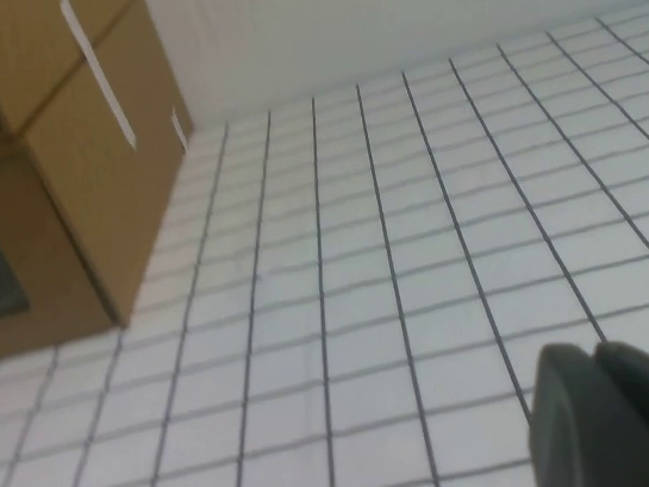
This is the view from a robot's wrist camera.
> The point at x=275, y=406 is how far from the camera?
around 38.9 centimeters
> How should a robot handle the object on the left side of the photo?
Grip it gently so its sides aren't crushed.
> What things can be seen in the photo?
Brown box, white gridded surface, dark gripper part
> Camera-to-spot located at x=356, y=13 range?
around 71.7 centimeters
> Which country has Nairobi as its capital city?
Kenya
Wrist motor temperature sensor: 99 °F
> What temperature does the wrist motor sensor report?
The wrist motor sensor reports 99 °F.
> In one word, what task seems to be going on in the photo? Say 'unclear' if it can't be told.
Unclear
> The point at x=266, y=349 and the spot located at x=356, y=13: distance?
around 41.3 centimeters
